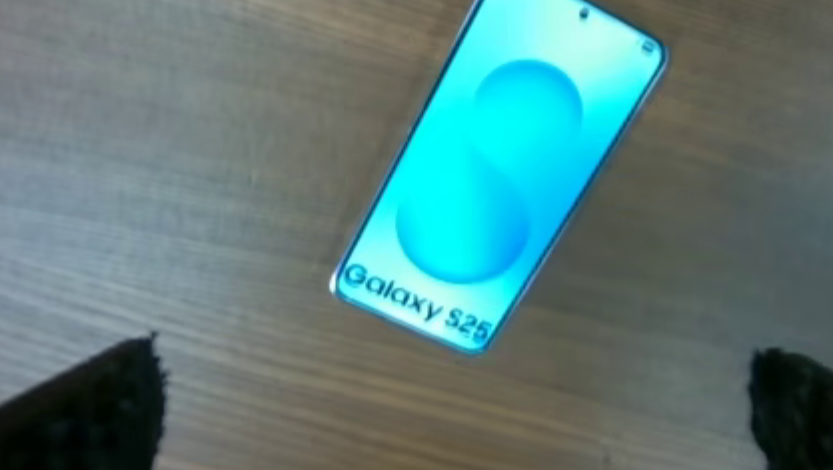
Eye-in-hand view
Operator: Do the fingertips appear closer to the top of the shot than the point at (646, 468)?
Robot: Yes.
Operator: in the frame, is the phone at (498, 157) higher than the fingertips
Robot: Yes.
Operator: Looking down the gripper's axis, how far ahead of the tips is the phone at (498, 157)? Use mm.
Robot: About 148 mm.
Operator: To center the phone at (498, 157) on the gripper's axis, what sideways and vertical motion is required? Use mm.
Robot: Shift 10 mm right and 37 mm down.
